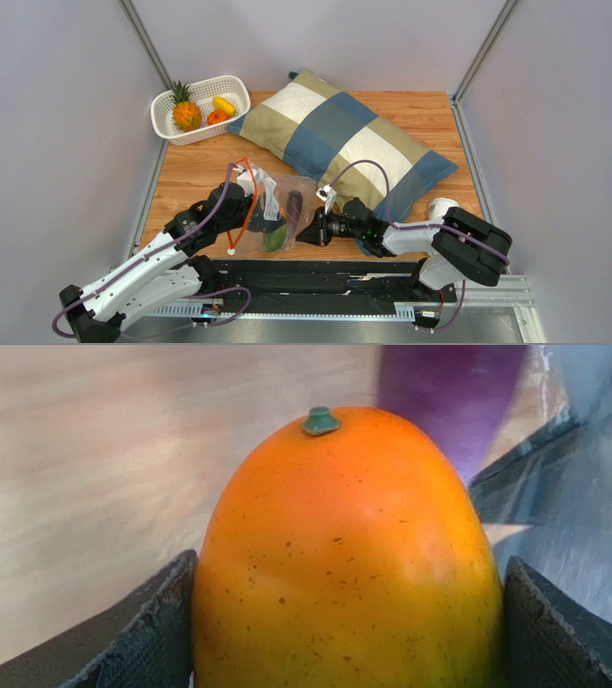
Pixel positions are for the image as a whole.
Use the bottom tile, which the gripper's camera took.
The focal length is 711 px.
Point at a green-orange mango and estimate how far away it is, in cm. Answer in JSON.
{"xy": [348, 580], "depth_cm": 12.0}
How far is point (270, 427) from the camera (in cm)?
30.4
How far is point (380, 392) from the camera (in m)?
0.33
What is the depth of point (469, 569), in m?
0.13
